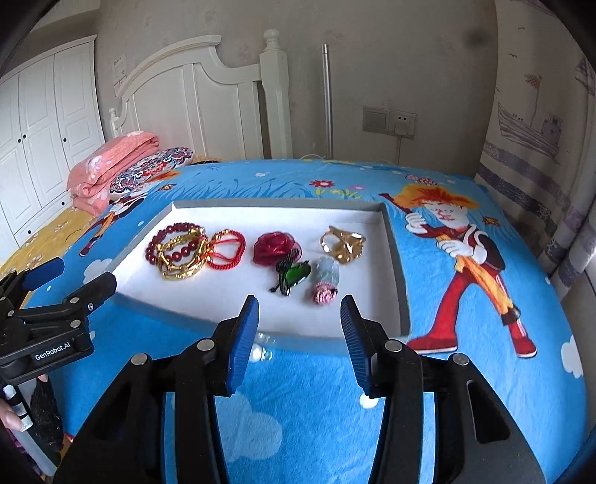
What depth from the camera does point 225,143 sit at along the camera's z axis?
2.900 ft

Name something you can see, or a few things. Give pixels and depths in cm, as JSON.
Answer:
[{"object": "green pendant", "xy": [294, 275], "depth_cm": 20.0}, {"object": "pale pendant", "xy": [328, 273], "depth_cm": 19.2}, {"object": "gold ornament", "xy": [343, 242], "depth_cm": 21.5}]

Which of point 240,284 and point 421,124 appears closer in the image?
point 240,284

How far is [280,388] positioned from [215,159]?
3.219 ft

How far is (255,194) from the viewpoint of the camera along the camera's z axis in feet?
1.172

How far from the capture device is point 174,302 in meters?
0.193

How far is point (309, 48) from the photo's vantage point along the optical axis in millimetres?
563

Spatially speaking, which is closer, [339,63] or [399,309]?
[399,309]

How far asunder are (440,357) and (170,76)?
132.0 centimetres

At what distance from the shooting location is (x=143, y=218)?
1.099 ft

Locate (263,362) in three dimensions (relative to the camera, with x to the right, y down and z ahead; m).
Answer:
(-0.026, 0.084, 0.148)

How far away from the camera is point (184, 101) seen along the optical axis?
0.824 metres

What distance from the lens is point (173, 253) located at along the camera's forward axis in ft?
0.761

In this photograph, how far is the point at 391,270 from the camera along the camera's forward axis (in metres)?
0.190

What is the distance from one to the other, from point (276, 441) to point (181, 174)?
1.741ft

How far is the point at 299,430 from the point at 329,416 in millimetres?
21

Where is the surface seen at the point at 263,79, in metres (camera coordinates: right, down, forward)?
(-0.124, -0.571, 0.632)

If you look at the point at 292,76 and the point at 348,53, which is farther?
the point at 292,76
